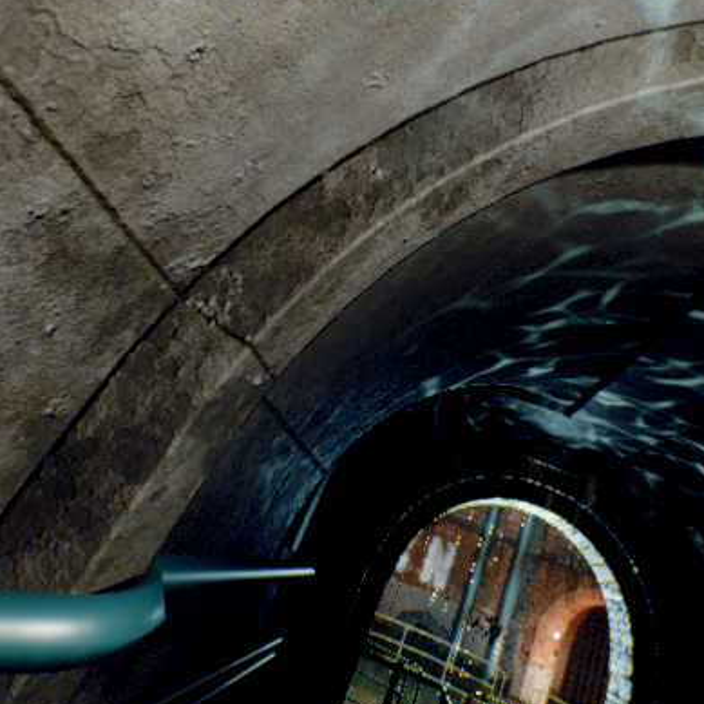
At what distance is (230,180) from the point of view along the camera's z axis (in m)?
1.21

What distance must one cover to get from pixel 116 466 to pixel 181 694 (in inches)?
68.6

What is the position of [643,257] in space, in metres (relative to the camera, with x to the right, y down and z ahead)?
(1.56, -0.51, 2.92)

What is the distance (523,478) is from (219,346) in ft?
24.1

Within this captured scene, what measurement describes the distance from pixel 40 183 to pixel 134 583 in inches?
33.1

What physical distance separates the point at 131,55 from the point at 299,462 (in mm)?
2571

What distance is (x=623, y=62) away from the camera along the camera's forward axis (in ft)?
4.83

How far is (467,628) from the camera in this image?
20967 mm

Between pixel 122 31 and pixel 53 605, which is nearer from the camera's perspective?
pixel 122 31

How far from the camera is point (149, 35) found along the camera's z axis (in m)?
0.85

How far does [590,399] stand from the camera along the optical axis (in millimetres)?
5049

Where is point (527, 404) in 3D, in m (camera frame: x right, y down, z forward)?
(1.82, 0.51, 5.88)

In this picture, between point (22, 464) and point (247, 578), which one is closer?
point (22, 464)

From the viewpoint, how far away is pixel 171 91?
946 mm

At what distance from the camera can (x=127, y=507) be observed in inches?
47.2

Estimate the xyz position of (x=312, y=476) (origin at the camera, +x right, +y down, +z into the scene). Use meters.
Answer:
(-0.23, 0.75, 3.70)

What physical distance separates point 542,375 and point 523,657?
1827 cm

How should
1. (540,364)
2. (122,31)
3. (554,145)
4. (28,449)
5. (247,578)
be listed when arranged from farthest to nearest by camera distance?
(540,364) → (247,578) → (554,145) → (28,449) → (122,31)

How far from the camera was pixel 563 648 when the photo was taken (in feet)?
70.8

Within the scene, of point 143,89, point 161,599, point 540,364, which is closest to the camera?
point 143,89

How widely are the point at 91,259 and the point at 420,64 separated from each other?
85cm

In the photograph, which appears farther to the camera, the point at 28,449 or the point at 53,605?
the point at 28,449

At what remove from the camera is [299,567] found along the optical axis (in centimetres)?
391
